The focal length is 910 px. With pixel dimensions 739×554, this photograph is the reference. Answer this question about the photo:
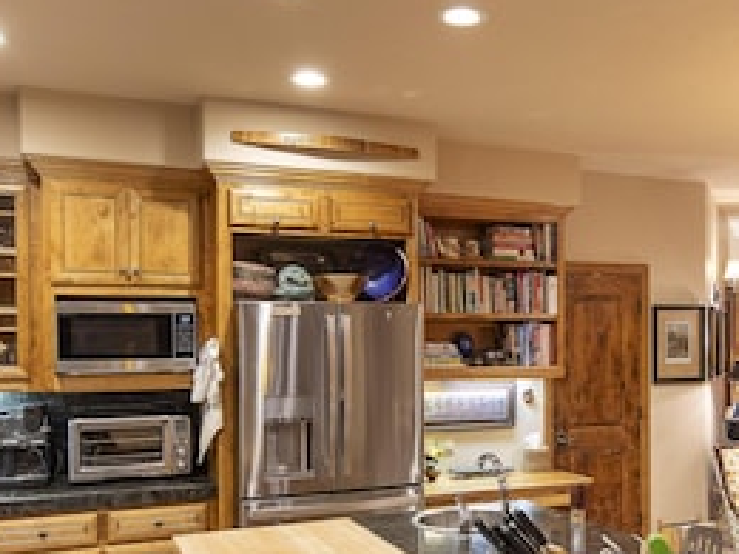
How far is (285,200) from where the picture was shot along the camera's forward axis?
4518 millimetres

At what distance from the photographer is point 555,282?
17.1 ft

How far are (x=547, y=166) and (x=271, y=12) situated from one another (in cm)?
255

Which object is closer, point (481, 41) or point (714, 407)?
point (481, 41)

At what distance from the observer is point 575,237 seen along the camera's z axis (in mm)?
5920

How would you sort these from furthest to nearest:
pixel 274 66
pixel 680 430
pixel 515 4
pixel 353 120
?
pixel 680 430 → pixel 353 120 → pixel 274 66 → pixel 515 4

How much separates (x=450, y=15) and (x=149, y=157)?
1.85 meters

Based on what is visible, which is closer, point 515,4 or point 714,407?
point 515,4

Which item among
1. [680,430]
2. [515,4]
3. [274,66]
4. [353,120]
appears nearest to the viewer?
[515,4]

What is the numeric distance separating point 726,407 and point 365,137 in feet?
17.2

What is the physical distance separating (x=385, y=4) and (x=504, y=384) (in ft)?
9.18

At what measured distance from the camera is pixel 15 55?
3898 mm

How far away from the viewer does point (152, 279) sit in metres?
4.53

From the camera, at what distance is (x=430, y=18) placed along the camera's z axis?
10.8ft

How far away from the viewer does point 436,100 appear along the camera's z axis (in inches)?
171

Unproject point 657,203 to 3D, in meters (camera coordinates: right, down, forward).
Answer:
(2.01, -0.51, 6.13)

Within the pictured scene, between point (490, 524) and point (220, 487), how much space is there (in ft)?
8.26

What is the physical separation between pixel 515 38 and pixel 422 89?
0.80 m

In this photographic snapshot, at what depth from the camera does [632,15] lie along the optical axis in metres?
3.14

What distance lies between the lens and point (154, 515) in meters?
4.31

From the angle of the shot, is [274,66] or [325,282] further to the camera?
[325,282]

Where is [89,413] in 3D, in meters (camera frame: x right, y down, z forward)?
(-1.35, 0.69, 4.72)

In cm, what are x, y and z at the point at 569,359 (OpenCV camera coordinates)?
(132, 54, 581)
